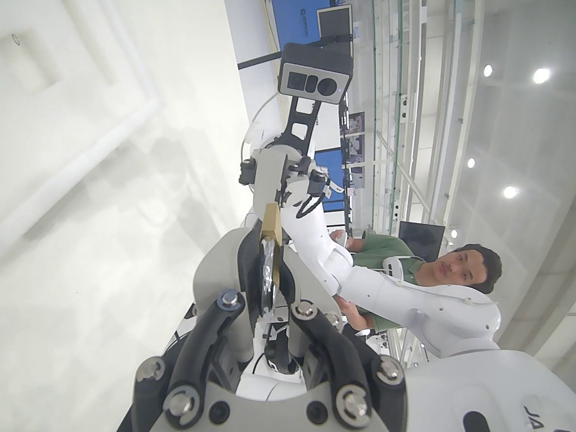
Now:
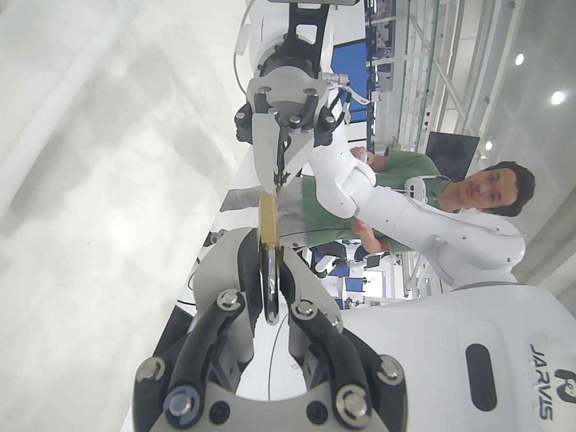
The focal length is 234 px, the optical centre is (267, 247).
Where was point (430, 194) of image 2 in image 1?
[407, 273]
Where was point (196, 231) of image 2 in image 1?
[182, 292]
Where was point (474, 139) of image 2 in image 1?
[440, 228]
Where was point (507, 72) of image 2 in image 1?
[461, 173]
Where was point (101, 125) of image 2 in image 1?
[118, 189]
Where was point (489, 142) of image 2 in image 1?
[453, 230]
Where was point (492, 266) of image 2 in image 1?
[473, 334]
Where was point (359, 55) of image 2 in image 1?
[335, 160]
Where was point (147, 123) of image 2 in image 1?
[157, 193]
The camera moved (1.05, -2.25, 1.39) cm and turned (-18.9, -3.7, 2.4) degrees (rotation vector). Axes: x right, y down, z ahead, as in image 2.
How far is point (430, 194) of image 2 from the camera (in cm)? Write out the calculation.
Same point in image 1: (407, 273)
Lens distortion: small
Without the rotation = (407, 273) rotated by (18.9, 3.7, -2.4) degrees = (431, 188)
Disparity in y = 188 − 194 = -6 px, too small to triangulate
Estimated depth ≈ 97.7 cm
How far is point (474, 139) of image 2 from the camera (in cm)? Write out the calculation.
Same point in image 1: (440, 228)
Lens distortion: too large to triangulate
Estimated depth ≈ 322.5 cm
